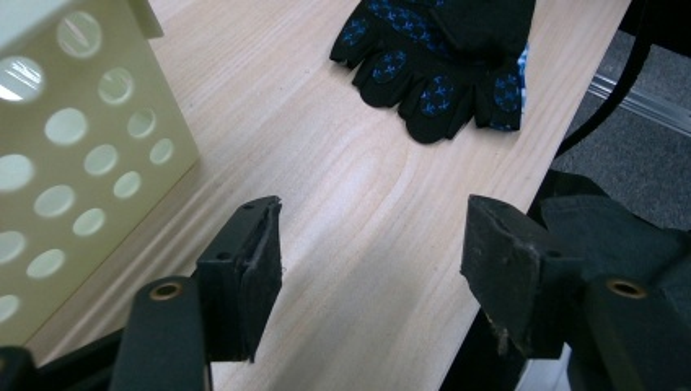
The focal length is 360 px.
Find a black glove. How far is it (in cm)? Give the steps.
Location: (435, 62)
Opposite edges: (357, 71), (523, 71)
Apparent size = 523 - 357 = 166 px
Actual size ≈ 7.4 cm
Distance = focal length × actual size / apparent size = 360 × 7.4 / 166 = 16.0 cm
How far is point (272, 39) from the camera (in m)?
0.174
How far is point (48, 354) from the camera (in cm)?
10.8
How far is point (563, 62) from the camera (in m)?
0.179
